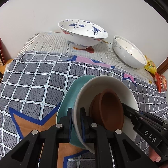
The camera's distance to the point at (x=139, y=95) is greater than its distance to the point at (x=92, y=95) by 4.8 inches.
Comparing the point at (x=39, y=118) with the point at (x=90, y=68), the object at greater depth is the point at (x=90, y=68).
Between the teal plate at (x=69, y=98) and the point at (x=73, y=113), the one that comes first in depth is the point at (x=73, y=113).
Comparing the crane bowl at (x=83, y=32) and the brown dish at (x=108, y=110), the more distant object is the crane bowl.
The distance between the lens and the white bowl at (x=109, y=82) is 5.4 inches.
